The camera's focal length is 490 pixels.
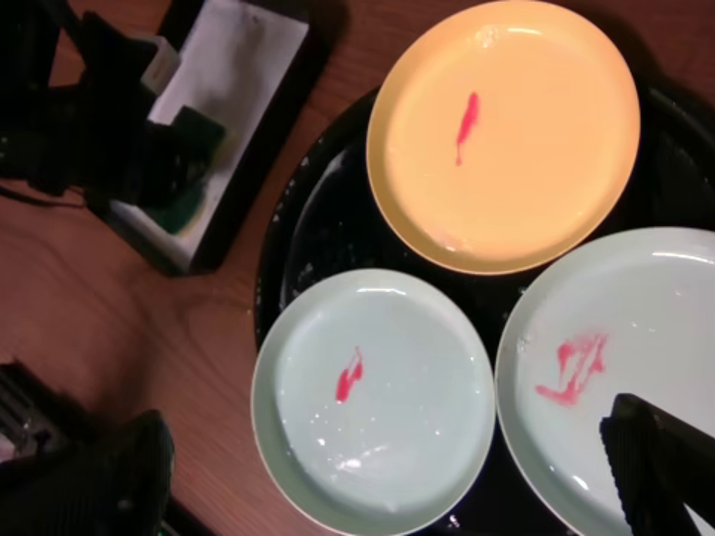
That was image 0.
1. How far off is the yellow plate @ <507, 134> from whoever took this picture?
33.3 centimeters.
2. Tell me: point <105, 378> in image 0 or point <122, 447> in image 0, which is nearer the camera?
Point <122, 447> in image 0.
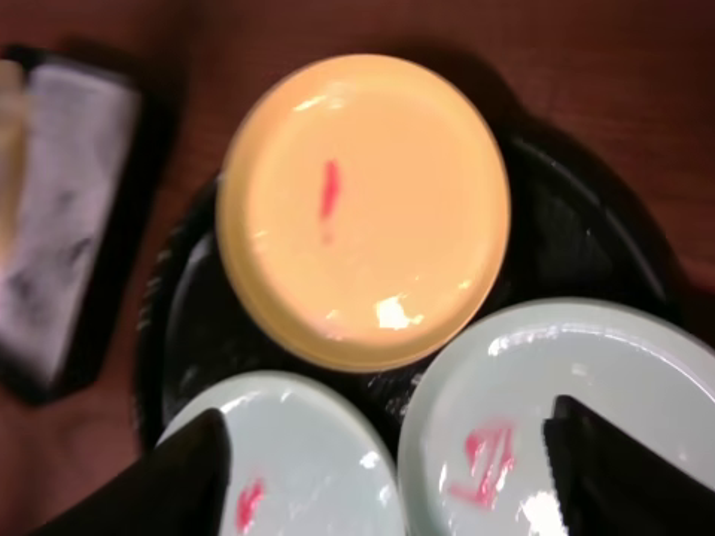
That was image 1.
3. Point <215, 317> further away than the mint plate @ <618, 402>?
Yes.
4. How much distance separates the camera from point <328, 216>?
30.9 centimeters.
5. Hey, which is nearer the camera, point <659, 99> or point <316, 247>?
Point <659, 99>.
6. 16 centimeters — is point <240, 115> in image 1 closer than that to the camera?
No.
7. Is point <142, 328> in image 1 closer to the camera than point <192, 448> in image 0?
Yes.
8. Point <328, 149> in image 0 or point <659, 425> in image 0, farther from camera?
Point <328, 149> in image 0.
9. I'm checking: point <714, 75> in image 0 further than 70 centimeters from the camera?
No.
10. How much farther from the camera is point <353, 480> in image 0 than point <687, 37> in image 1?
11.9 centimeters.
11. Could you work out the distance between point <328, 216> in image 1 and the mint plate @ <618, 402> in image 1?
19.4 centimeters.
